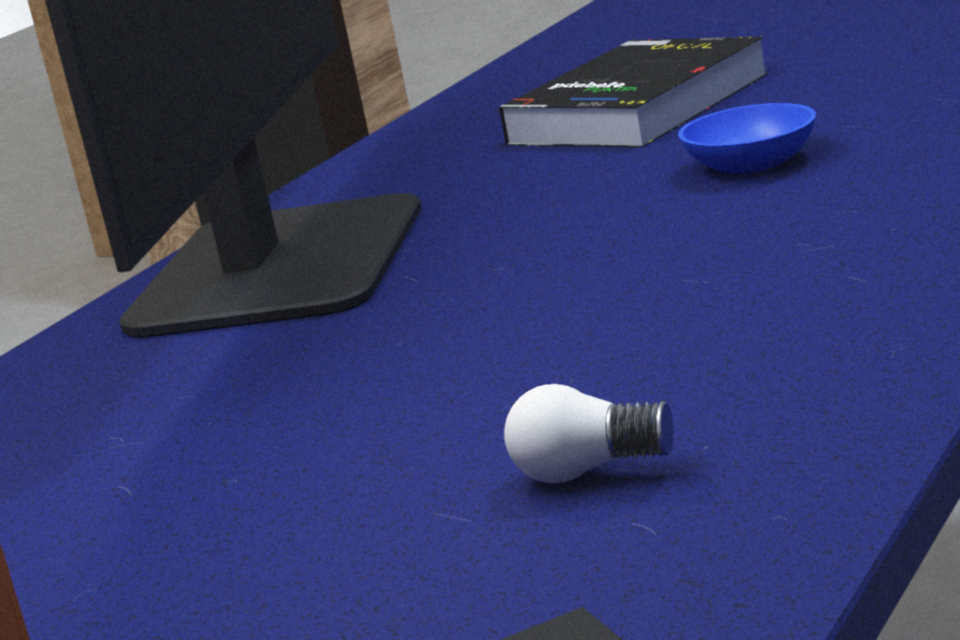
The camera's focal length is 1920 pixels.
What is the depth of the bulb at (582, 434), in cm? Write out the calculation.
Real size ≈ 7.8 cm
Edge pixels: (504, 434), (673, 434)
Size in pixels = 673 - 504 = 169 px
Depth = focal length × real size / size in pixels = 1920 × 7.8 / 169 = 88.6 cm
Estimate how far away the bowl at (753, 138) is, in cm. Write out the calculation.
Real size ≈ 8.5 cm
Edge pixels: (685, 148), (811, 130)
Size in pixels = √((811 - 685)² + (148 - 130)²) = 127 px
Depth = focal length × real size / size in pixels = 1920 × 8.5 / 127 = 128.5 cm
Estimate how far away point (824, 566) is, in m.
0.786
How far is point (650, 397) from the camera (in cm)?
98.3
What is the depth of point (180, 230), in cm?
343.1
